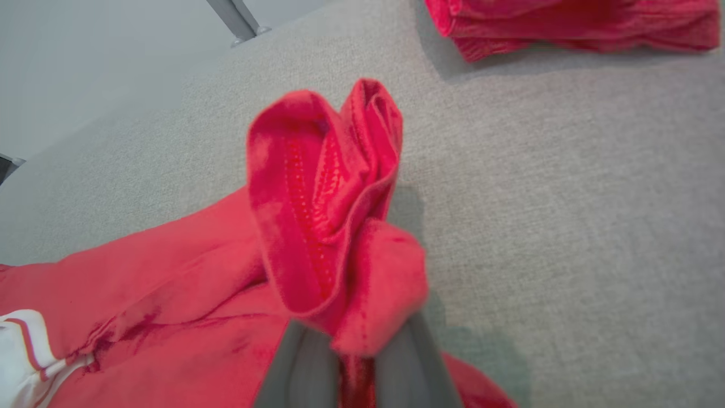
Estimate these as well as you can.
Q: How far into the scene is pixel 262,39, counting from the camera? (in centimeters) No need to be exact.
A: Roughly 32 cm from the viewpoint.
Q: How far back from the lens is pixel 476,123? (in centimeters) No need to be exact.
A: Depth: 17 cm.
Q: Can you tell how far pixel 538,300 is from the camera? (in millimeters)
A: It's roughly 123 mm from the lens.
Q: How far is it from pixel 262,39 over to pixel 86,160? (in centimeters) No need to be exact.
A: 27 cm
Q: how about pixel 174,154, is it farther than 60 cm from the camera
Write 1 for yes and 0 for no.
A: 0
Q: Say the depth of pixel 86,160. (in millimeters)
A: Pixel 86,160 sits about 335 mm away.
